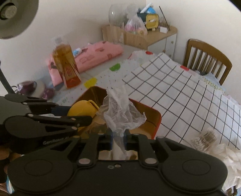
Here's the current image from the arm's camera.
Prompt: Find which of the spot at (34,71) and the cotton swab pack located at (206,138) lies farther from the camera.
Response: It would be the spot at (34,71).

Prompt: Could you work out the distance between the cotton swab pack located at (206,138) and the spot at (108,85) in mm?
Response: That's roughly 329 mm.

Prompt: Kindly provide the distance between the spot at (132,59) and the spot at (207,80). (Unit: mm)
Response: My estimate is 340 mm.

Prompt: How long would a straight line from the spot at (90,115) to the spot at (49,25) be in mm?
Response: My estimate is 560 mm.

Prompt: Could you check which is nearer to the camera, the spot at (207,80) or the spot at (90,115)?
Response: The spot at (90,115), it seems.

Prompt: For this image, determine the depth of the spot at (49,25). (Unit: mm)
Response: Approximately 393 mm.

